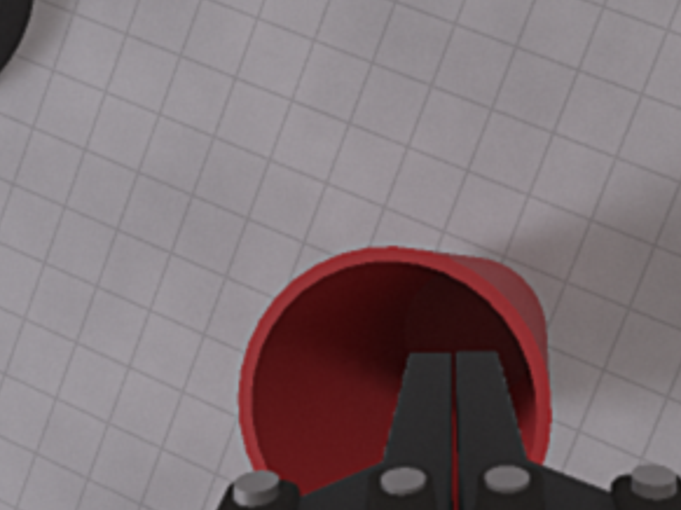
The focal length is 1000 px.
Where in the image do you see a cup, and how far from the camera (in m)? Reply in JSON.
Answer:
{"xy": [361, 349], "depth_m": 0.275}

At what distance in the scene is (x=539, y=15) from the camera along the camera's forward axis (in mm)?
293

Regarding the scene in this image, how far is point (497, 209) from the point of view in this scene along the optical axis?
301 mm

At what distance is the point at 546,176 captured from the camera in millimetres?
296

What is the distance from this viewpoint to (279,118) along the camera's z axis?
319mm

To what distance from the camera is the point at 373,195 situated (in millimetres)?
312

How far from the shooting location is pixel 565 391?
0.299m

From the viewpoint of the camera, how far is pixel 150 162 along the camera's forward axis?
0.333 meters
